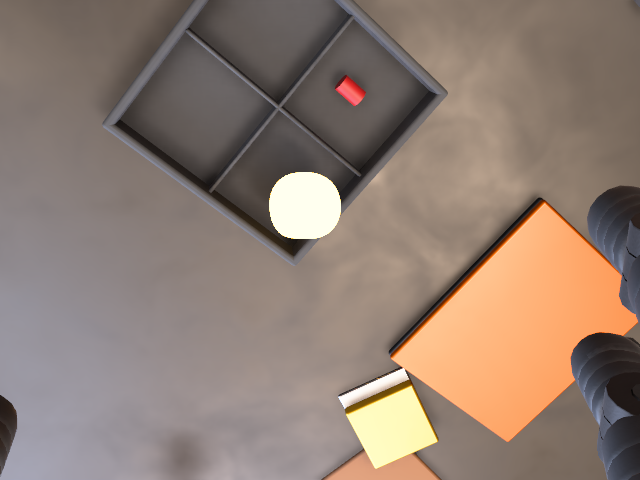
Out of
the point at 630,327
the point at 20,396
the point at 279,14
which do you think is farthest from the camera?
the point at 630,327

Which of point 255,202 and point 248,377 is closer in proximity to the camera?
point 255,202

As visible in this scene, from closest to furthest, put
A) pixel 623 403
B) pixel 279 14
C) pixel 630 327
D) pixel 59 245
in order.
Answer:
pixel 623 403 → pixel 279 14 → pixel 59 245 → pixel 630 327

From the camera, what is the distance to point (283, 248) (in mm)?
342

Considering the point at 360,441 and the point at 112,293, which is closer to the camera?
the point at 112,293

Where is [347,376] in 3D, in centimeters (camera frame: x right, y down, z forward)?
(1.9, 9.2, 40.2)

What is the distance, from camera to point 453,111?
34.3 centimetres

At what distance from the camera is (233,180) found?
339 mm

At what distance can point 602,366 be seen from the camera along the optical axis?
132 mm

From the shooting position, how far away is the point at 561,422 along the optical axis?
0.440 m

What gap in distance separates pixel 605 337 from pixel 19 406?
1.195 ft

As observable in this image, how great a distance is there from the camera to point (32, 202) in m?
0.333

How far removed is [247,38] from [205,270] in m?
0.137

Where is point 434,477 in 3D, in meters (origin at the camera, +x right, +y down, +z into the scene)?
(0.085, 0.176, 0.440)

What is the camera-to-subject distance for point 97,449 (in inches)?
15.76

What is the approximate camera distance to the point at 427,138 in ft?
1.138

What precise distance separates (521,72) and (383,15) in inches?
3.42

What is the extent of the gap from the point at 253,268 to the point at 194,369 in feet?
0.266

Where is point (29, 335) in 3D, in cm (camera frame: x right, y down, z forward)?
(-17.7, 5.8, 36.3)

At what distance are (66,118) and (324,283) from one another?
6.92 inches

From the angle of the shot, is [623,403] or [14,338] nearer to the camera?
[623,403]

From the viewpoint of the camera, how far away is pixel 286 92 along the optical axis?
31.9 centimetres

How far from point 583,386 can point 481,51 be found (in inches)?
9.53
